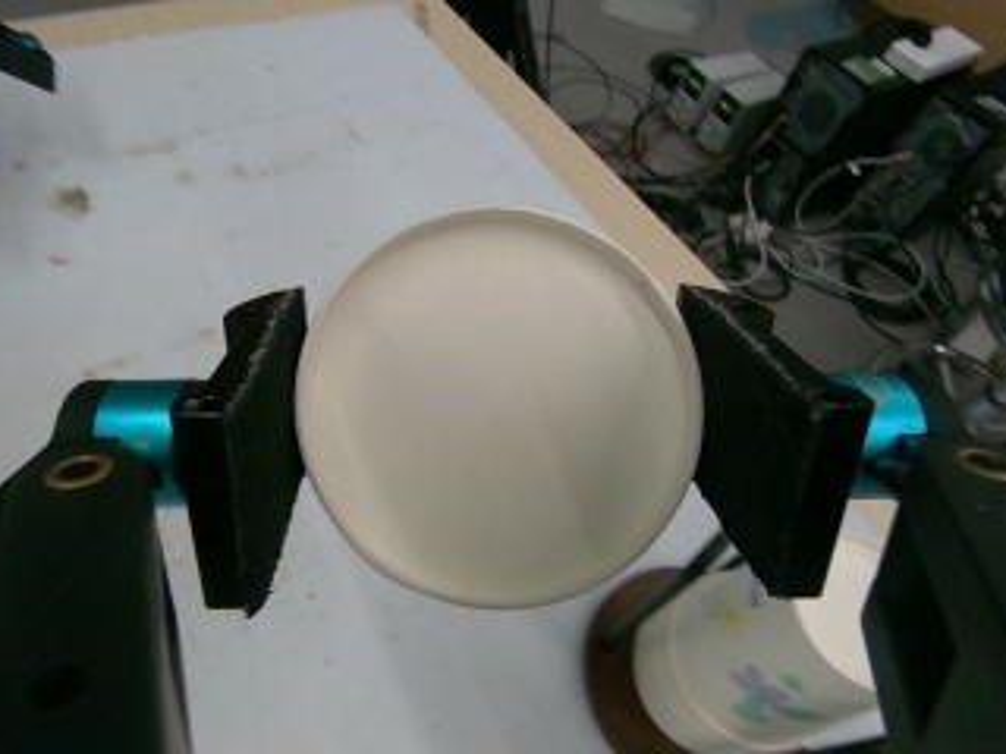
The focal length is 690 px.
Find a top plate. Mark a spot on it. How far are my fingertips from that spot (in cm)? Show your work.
Where the fingertips would meet: at (490, 415), depth: about 11.2 cm
Top plate: at (498, 381), depth: about 9.2 cm
Forward = object depth - fingertip depth = 9.2 - 11.2 = -2.0 cm
Right of the fingertips: about -0.1 cm
Down from the fingertips: about -0.6 cm
Total distance = sqrt(forward^2 + right^2 + down^2) = sqrt((-2.0)^2 + (-0.1)^2 + (-0.6)^2) = 2.1 cm
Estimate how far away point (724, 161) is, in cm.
167.6
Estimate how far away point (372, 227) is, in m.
0.481
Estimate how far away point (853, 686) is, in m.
0.210
